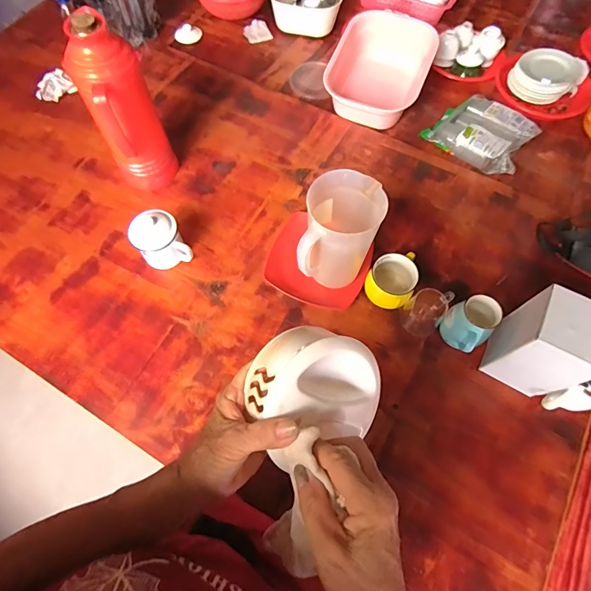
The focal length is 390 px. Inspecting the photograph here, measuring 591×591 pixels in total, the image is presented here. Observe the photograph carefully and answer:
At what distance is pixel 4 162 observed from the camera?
39.81 inches

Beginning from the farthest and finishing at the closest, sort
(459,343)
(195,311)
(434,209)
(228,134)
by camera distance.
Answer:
(228,134) > (434,209) > (195,311) > (459,343)

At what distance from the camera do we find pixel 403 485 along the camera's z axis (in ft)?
2.236

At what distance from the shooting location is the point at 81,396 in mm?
741

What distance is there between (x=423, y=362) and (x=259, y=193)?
53.6cm

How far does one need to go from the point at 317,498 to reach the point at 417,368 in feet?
1.749

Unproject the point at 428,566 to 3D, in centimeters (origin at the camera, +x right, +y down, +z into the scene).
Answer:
(21.3, 43.4, 63.6)

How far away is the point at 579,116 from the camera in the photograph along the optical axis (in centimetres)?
105.3

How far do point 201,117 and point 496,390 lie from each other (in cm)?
97.2

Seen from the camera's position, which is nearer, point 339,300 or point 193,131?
point 339,300

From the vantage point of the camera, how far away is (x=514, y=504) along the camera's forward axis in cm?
66.8

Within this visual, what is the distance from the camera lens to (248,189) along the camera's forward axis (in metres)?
0.942

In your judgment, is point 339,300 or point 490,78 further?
point 490,78

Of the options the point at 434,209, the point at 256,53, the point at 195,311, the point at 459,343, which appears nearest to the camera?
the point at 459,343

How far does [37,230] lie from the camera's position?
0.888 metres

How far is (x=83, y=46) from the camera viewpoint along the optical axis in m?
0.671

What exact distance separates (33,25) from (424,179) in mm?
1284

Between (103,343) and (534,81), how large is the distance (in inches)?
49.27

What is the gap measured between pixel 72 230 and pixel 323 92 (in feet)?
2.472

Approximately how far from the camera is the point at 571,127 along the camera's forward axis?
1040 millimetres

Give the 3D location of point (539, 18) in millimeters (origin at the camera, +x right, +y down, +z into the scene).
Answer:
(764, -869, 1214)

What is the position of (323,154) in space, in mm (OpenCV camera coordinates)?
(70, -357, 979)

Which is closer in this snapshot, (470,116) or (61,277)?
(61,277)
